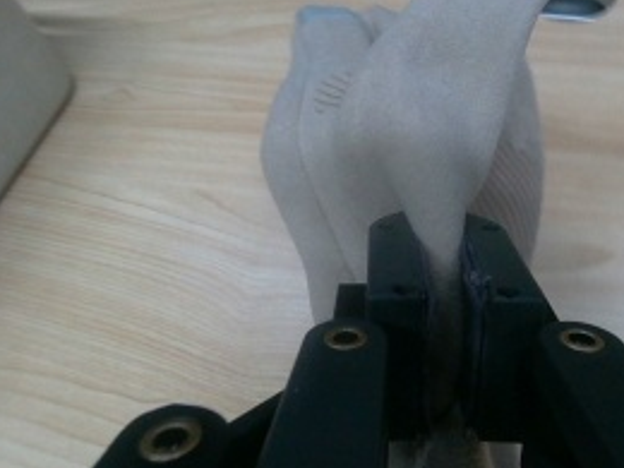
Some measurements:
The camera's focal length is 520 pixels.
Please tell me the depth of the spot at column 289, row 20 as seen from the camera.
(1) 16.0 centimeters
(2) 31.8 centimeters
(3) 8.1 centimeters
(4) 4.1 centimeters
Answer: 2
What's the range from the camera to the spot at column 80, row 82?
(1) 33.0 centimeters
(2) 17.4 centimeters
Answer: 1
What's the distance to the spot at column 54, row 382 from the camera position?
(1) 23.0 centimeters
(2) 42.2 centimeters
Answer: 1
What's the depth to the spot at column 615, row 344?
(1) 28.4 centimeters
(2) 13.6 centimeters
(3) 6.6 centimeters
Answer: 3
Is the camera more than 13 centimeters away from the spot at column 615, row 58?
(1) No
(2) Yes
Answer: 2
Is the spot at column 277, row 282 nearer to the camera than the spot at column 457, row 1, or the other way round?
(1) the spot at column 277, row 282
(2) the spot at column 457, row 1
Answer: 2
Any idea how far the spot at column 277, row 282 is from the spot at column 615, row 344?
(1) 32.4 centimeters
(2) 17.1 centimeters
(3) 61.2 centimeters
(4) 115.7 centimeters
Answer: 2
